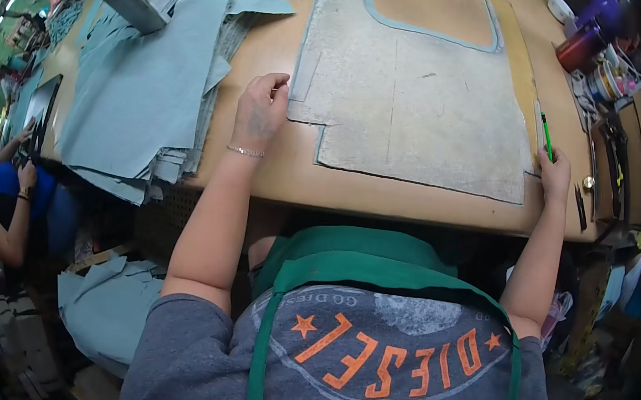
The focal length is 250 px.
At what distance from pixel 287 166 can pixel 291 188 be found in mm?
31

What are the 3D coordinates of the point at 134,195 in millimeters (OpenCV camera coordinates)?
(-312, -5, 328)

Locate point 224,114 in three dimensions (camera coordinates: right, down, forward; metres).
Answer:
(-0.152, -0.136, 0.355)

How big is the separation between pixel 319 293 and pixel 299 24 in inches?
16.56

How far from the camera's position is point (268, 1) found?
327mm

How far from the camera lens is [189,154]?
0.332 m

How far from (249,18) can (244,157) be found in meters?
0.296

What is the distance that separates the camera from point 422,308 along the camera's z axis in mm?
171

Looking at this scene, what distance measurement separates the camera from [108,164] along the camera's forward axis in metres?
0.323

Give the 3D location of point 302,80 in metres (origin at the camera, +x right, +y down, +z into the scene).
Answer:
(-0.027, -0.183, 0.344)

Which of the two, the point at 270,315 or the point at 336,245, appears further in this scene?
the point at 336,245

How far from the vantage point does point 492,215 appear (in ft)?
1.025

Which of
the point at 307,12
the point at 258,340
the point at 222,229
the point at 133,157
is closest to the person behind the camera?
the point at 258,340

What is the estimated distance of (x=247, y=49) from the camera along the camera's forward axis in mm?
358

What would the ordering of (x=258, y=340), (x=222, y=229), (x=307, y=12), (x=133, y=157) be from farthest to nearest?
1. (x=307, y=12)
2. (x=133, y=157)
3. (x=222, y=229)
4. (x=258, y=340)

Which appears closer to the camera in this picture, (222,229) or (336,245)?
(222,229)

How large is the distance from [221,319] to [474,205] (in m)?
0.358

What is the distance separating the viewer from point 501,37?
1.048 feet

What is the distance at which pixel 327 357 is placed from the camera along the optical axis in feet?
0.489

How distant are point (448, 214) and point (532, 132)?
0.248m

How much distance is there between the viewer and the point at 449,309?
172mm

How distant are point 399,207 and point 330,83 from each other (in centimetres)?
21.0

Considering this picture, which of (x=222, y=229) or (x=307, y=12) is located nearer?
(x=222, y=229)
